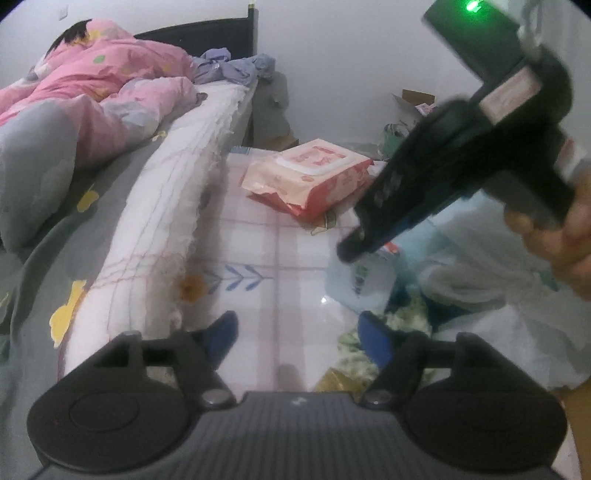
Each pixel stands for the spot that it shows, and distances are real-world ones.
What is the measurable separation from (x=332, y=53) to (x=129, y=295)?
5.978 feet

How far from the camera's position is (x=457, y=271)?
0.191 meters

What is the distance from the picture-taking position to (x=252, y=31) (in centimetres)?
126.6

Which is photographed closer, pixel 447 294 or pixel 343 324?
pixel 447 294

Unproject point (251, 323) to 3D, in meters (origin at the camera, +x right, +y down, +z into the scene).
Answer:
(-0.041, 0.067, 0.234)

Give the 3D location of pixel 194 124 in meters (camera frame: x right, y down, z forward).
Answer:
(-0.227, -0.270, 0.524)

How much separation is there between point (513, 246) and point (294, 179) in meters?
0.255

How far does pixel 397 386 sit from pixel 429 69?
6.878ft

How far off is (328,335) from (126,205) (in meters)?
0.271

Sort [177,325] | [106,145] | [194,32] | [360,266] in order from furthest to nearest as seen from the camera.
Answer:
[194,32]
[106,145]
[360,266]
[177,325]

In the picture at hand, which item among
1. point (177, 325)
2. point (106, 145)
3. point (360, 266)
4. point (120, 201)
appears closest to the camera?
point (177, 325)

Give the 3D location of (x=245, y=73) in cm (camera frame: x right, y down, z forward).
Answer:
(-24.8, -81.8, 106.9)

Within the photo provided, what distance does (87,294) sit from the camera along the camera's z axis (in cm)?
16.9

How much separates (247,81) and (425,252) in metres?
1.141

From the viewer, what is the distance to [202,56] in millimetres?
1256

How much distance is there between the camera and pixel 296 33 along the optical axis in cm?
131.7

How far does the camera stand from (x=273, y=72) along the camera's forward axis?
1415 millimetres

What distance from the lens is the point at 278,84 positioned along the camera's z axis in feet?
5.088

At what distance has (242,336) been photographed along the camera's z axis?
0.222 meters

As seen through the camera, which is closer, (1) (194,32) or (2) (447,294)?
(2) (447,294)

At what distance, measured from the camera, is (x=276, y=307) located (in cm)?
25.1

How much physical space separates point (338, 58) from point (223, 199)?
5.291 ft

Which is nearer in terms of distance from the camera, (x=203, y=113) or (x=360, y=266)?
(x=360, y=266)
